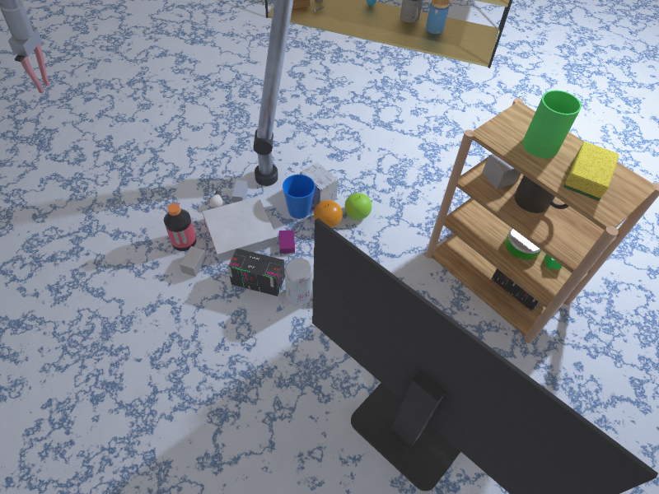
What is the range offset of the box at 256,272 behind the mug at 551,123?
Approx. 0.30 m

What is the range offset of the spot at pixel 485,6 behind the spot at pixel 172,165?
Approx. 0.63 m

What is the range offset of the spot at pixel 291,236 behind the spot at pixel 15,23?
Approx. 0.29 m

What is the range offset of the spot at pixel 529,350 behind the spot at pixel 532,238?
Approx. 0.17 m

How far is the can at 298,281 from where the picture was taken?
Approx. 1.20 m

Camera distance of the spot at pixel 278,378?
Approx. 1.18 m

